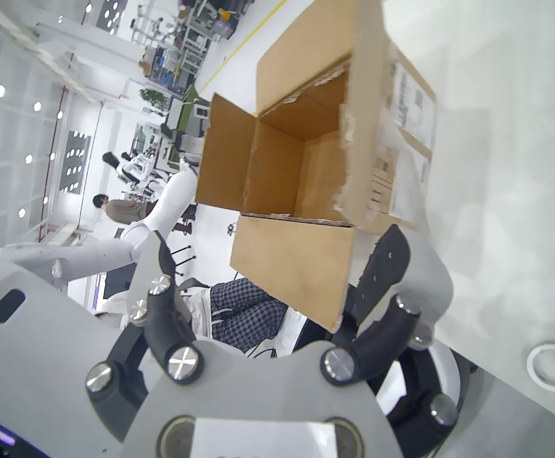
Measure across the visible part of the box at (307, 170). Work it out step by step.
True size ≈ 45.4 cm
Opposite edges: (231, 265), (401, 55)
Size in pixels = √((401 − 231)² + (265 − 55)²) = 270 px
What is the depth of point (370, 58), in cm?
19.7
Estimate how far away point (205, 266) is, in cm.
273.7
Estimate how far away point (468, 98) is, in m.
0.27
